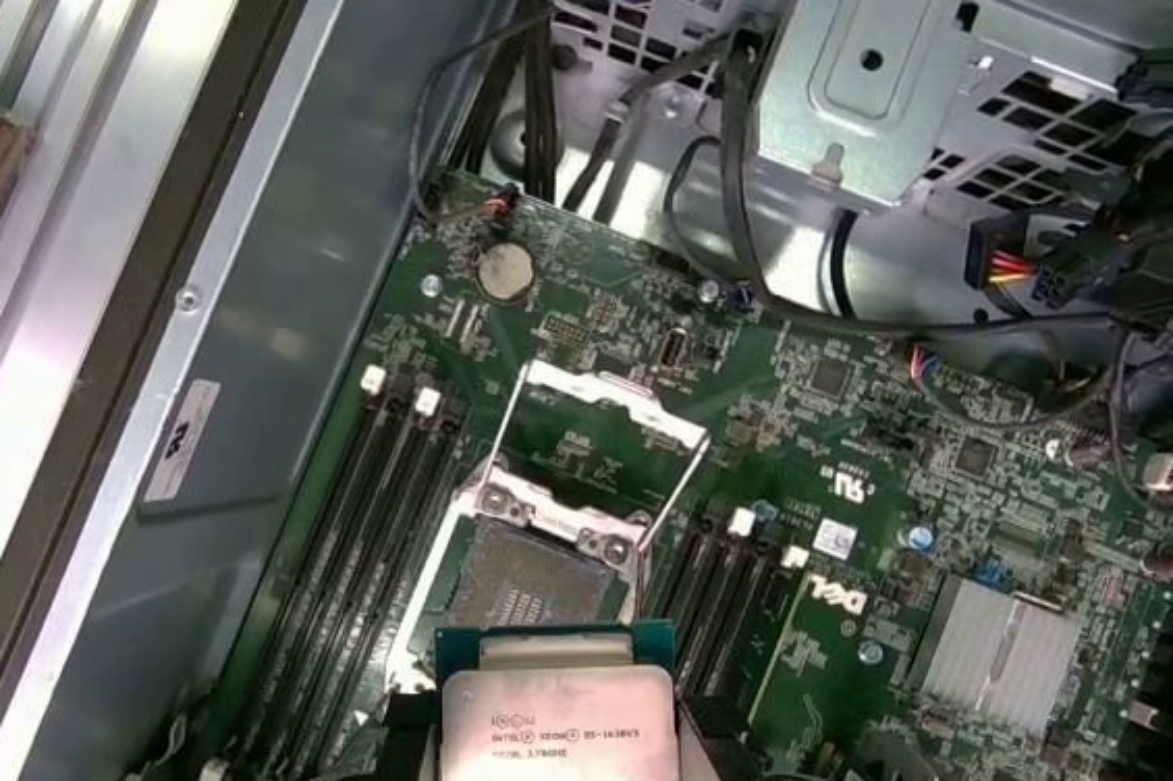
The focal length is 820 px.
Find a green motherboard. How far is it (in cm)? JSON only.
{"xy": [897, 514], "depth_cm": 29.2}
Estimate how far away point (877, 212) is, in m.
0.224
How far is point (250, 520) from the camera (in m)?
0.267
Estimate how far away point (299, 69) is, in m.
0.154
